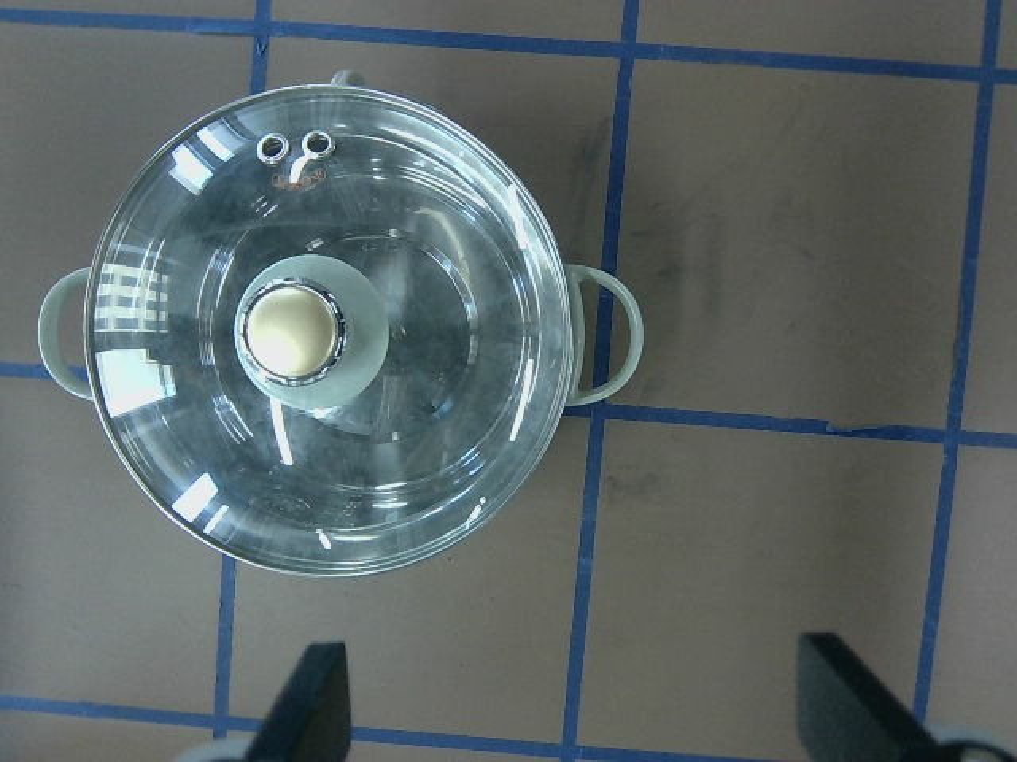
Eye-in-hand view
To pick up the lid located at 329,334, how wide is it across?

23.9 cm

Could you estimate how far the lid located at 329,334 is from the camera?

30.2 cm

